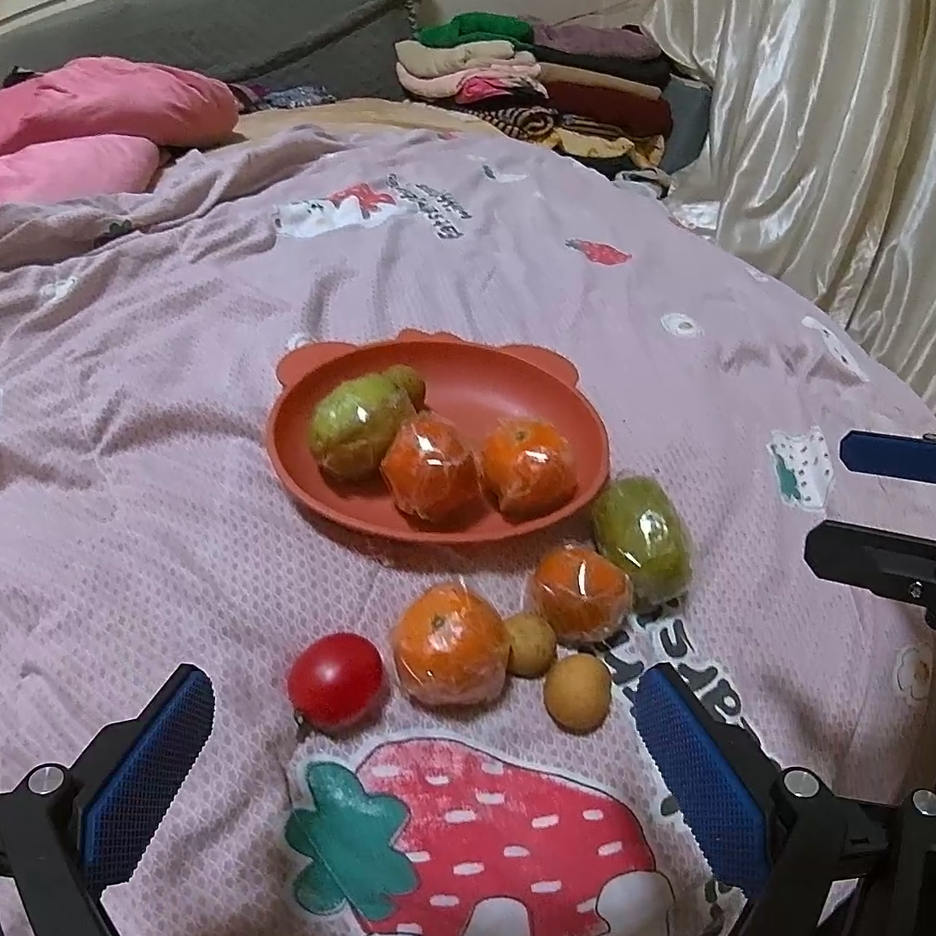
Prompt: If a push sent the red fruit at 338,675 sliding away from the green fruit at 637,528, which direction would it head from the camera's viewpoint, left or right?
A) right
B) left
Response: B) left

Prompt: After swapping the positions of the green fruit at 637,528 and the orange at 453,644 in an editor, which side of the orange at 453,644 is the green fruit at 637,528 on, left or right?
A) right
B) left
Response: B) left

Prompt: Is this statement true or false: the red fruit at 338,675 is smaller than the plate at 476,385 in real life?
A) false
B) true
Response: B) true

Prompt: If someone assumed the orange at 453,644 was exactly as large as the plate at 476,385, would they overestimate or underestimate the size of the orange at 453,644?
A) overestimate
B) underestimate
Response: A) overestimate

